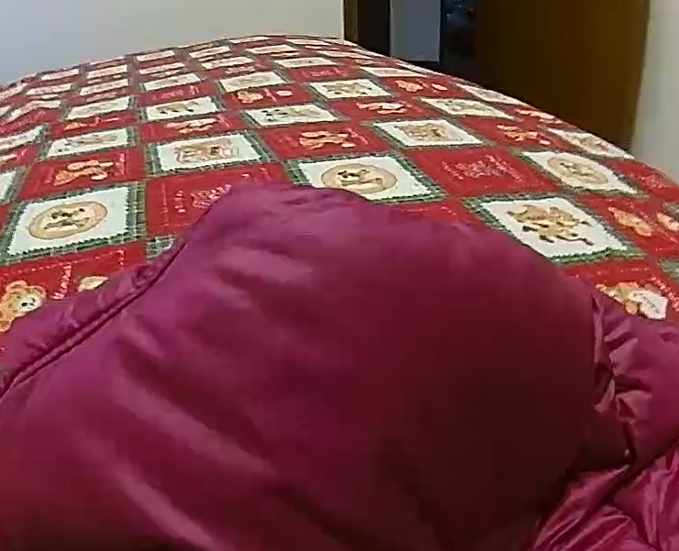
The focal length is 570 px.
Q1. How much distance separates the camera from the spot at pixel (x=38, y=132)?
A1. Its depth is about 0.58m.

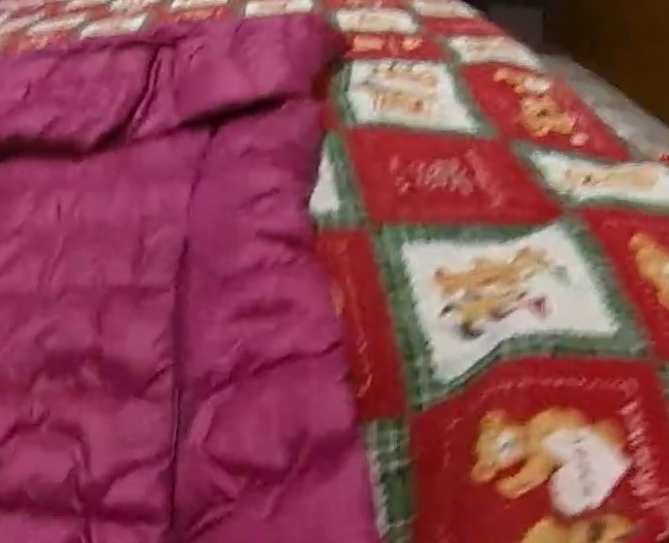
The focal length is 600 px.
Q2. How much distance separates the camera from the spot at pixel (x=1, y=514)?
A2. Its depth is about 0.14m.

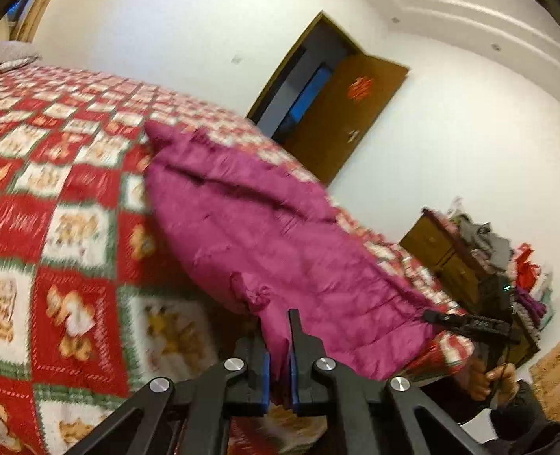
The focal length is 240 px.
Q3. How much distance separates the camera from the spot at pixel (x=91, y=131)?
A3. Its depth is about 0.35m.

